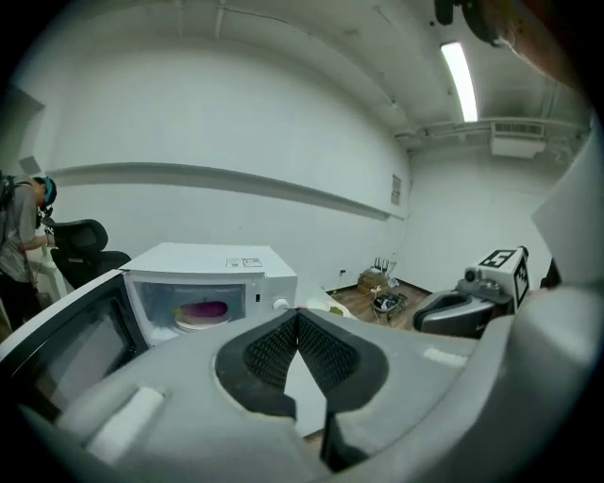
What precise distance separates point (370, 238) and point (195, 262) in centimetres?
257.5

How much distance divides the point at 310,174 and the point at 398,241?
282.4cm

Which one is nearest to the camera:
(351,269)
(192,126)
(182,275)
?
(182,275)

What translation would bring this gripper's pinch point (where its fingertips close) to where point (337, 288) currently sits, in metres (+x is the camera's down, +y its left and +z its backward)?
(0.760, -0.614, -2.169)

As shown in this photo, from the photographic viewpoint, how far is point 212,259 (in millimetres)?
361

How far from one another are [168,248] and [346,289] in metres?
2.523

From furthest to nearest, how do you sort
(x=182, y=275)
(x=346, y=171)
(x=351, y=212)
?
(x=351, y=212)
(x=346, y=171)
(x=182, y=275)

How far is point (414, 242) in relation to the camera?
105.87 inches

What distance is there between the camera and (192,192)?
1.064m

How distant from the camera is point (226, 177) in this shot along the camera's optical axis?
1.174 m

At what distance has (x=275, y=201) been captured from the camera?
4.775 feet

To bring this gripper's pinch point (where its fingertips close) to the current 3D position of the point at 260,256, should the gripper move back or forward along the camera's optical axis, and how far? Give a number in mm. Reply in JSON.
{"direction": "forward", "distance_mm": 351}

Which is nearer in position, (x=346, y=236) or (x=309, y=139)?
(x=309, y=139)

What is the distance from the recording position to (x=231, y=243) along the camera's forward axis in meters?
1.335

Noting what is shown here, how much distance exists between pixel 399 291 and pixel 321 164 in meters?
2.710

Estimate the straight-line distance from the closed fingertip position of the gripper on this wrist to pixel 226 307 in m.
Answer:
0.408

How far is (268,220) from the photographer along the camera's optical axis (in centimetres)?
146.9

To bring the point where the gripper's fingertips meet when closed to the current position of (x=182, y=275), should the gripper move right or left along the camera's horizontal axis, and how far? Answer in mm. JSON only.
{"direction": "left", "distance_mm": 267}

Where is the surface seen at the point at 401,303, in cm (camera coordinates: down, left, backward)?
(99.9, -158.8, -185.6)

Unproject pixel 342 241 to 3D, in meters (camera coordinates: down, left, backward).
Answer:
(0.033, -0.622, -2.069)

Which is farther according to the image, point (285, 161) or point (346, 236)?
point (346, 236)

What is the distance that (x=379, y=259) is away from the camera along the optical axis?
2.714 m

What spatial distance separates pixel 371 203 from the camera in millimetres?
2057

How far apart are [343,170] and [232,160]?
1297mm

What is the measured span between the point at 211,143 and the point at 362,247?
8.131ft

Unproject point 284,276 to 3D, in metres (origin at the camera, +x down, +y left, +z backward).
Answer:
(0.088, 0.037, -0.329)

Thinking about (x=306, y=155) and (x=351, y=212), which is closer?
(x=306, y=155)
